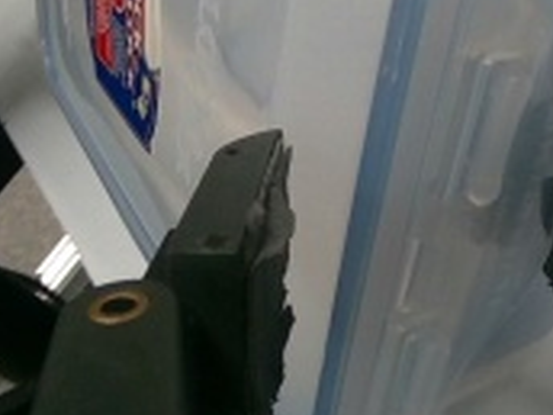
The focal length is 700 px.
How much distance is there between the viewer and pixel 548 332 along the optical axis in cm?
16.1

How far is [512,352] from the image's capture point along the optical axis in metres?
0.16

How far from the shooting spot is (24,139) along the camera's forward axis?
343 mm

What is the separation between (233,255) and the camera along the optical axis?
73 mm

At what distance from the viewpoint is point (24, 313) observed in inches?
21.93

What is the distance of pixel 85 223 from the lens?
0.29m

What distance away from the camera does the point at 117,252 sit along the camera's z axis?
27.0cm
